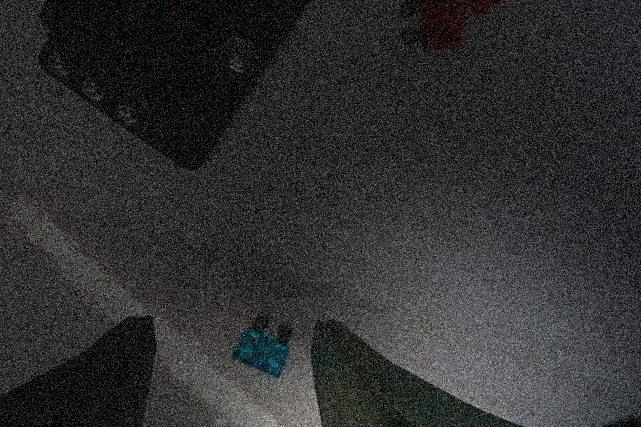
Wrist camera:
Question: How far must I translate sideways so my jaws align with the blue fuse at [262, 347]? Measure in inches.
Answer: Right 0.5 inches

